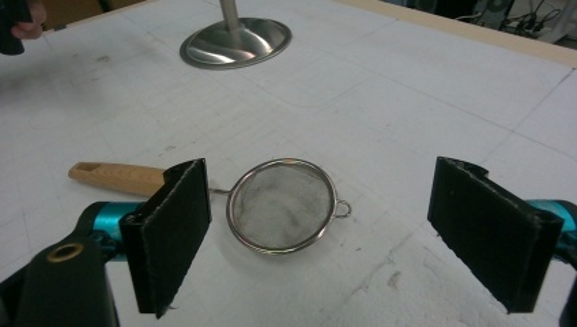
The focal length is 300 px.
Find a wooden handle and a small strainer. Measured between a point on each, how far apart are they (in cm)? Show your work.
Wooden handle: pixel (136, 180), depth ≈ 20.5 cm
Small strainer: pixel (281, 207), depth ≈ 19.5 cm
Gap across the image ≈ 10.2 cm
Depth gap = 20.5 - 19.5 = 1.0 cm
Distance = √(gap across the image² + depth gap²) = √(10.2² + 1.0²) = 10.2 cm
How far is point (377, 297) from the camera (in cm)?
15.3
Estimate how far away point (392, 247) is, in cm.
17.1
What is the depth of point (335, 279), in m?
0.161
